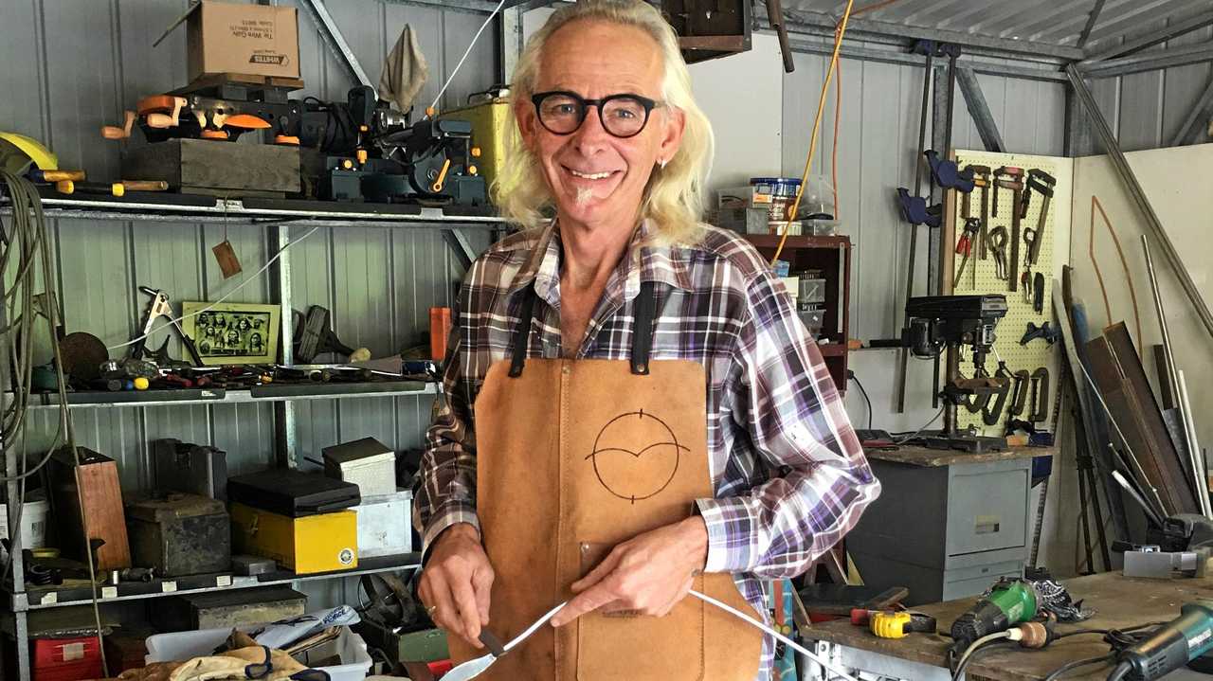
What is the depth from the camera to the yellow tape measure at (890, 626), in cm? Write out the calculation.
Opposite edges: (868, 621), (911, 621)
Actual span parallel to the image plane ≈ 7.9 cm
Span in pixels = 911 - 868 = 43 px
Focal length ≈ 1130 px
Distance from the camera = focal length · actual span / span in pixels = 1130 · 7.9 / 43 = 207.6 cm
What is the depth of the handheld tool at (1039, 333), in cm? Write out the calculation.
Opposite edges: (1019, 340), (1060, 339)
Actual span parallel to the image plane ≈ 21.5 cm
Span in pixels = √((1060 - 1019)² + (340 - 339)²) = 41 px
Distance from the camera = focal length · actual span / span in pixels = 1130 · 21.5 / 41 = 592.6 cm
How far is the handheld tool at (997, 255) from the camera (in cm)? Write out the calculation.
Opposite edges: (999, 225), (999, 279)
Actual span parallel to the image plane ≈ 28.0 cm
Span in pixels = 279 - 225 = 54 px
Distance from the camera = focal length · actual span / span in pixels = 1130 · 28.0 / 54 = 585.9 cm
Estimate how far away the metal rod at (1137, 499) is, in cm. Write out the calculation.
Opposite edges: (1112, 470), (1161, 525)
Actual span parallel to the image plane ≈ 30.4 cm
Span in pixels = √((1161 - 1112)² + (525 - 470)²) = 74 px
Distance from the camera = focal length · actual span / span in pixels = 1130 · 30.4 / 74 = 464.2 cm
